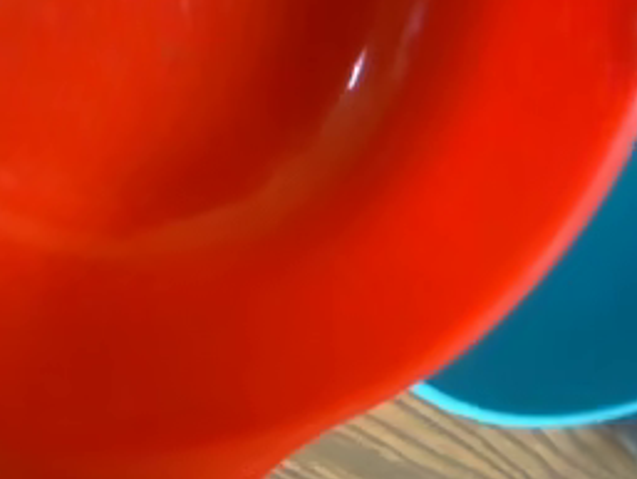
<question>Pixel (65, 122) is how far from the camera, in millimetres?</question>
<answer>Estimated at 108 millimetres.</answer>
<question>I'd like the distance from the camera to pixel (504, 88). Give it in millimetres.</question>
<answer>Looks like 102 millimetres.</answer>
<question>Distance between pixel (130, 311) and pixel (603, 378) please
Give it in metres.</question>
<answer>They're about 0.093 metres apart.</answer>
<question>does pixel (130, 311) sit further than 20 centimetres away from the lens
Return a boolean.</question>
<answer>False</answer>
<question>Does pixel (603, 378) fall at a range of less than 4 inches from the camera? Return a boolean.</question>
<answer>False</answer>
